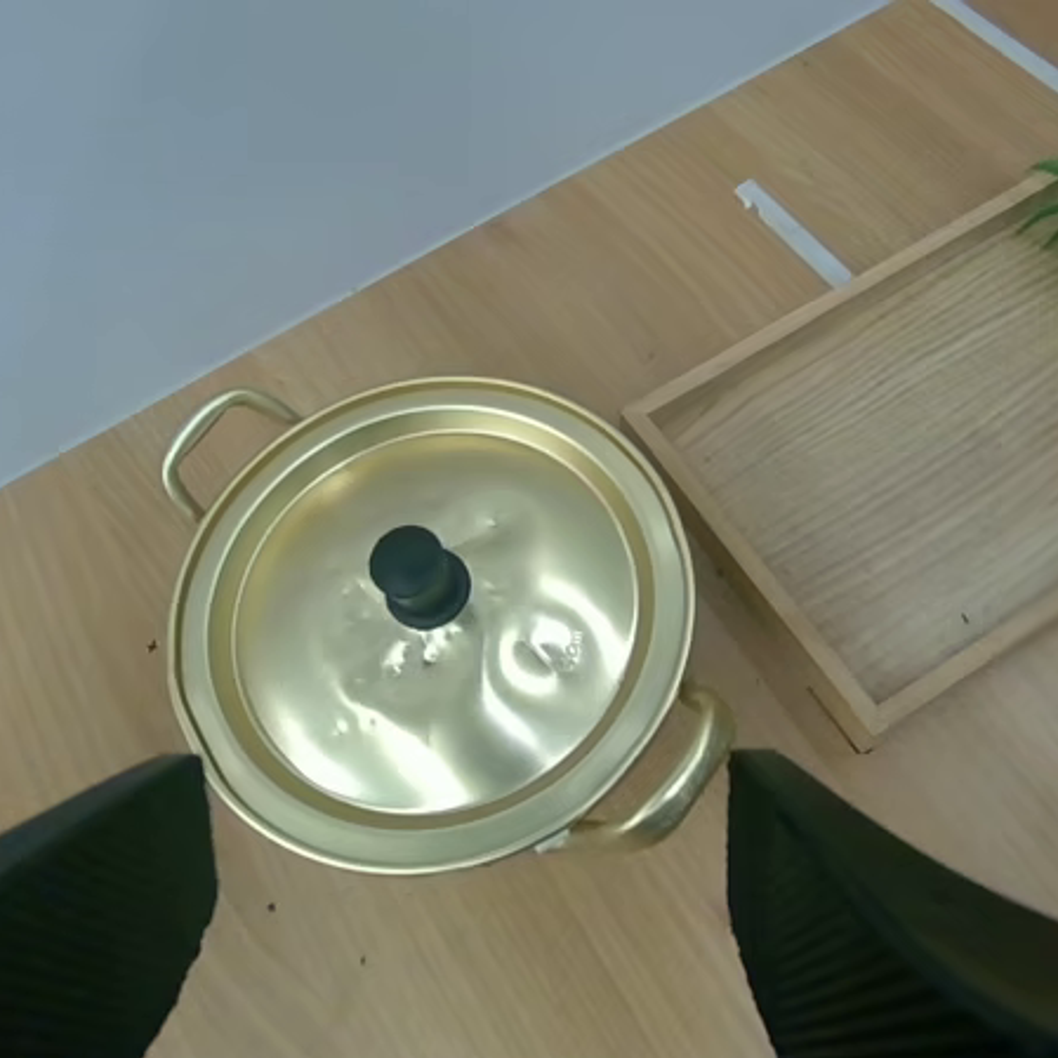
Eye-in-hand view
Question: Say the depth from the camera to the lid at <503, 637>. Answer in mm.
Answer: 284 mm

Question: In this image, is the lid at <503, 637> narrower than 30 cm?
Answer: yes

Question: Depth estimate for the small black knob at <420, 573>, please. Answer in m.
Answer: 0.267 m

